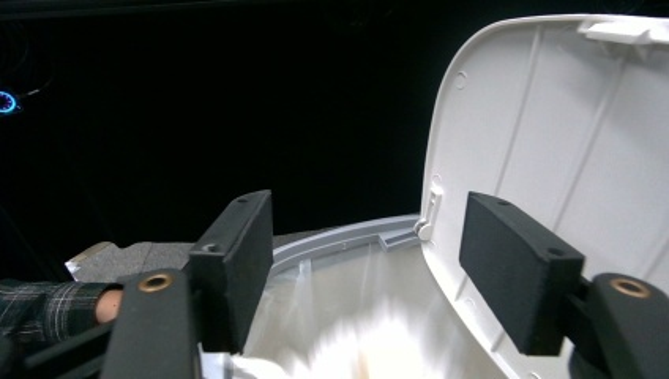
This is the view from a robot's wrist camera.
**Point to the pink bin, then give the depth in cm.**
I can't find the pink bin in this picture.

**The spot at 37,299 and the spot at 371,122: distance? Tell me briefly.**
Approximately 94.4 cm.

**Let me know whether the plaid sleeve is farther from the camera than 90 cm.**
no

